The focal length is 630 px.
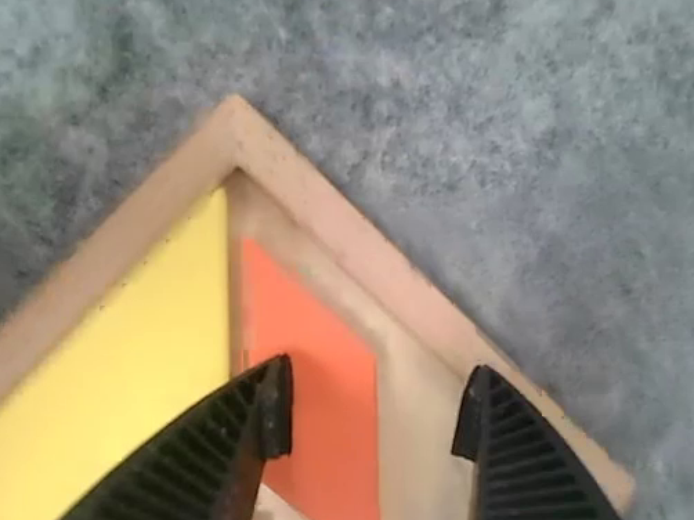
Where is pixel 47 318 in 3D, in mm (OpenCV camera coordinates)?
(-57, 11, 118)

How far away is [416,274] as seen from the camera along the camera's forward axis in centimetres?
12.9

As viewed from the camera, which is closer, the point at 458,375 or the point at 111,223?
the point at 111,223

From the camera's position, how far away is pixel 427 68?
128mm

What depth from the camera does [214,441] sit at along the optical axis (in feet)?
0.33

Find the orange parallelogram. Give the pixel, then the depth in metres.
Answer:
(328, 415), 0.133 metres

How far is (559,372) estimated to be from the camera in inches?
5.64

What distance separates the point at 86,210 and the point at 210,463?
0.06 metres

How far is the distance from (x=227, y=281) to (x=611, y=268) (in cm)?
8.4

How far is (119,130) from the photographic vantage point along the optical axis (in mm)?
121

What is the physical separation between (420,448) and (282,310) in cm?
4.5

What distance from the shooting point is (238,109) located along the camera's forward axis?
0.12 meters

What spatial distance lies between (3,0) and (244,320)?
0.07m

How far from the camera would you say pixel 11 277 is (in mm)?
121

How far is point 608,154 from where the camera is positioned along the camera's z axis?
0.453ft

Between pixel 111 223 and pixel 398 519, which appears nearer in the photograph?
pixel 111 223

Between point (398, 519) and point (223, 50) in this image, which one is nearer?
point (223, 50)

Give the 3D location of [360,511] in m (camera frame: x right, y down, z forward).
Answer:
(0.003, 0.055, 0.137)
